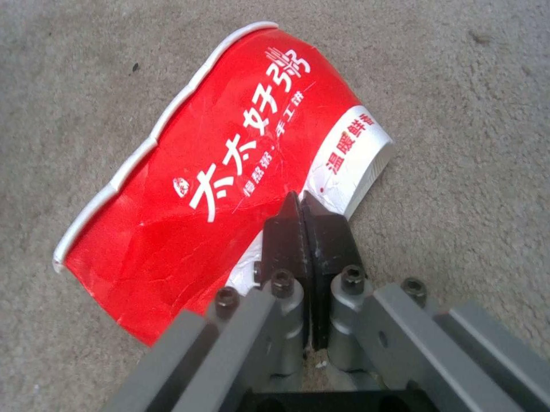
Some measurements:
Prompt: How far does the surface at 427,215 lie from the point of view of this shot? Round it.
Response: 7 in

Prompt: What distance is the surface at 258,89 from the camera at? Round it.
Response: 6 in

Prompt: How far is the flattened red paper cup at 217,182 from me, looking through this camera? Round it.
Response: 6 in

Prompt: Depth to the surface at 354,321, please. Round it.
Response: 4 in

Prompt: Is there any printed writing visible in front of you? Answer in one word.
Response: Yes

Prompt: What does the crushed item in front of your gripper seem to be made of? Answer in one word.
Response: Paper

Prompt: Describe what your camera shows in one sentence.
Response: A crushed red and white paper cup with Chinese writing lies on a grey-brown surface, with my dark gripper jaws in front of it.

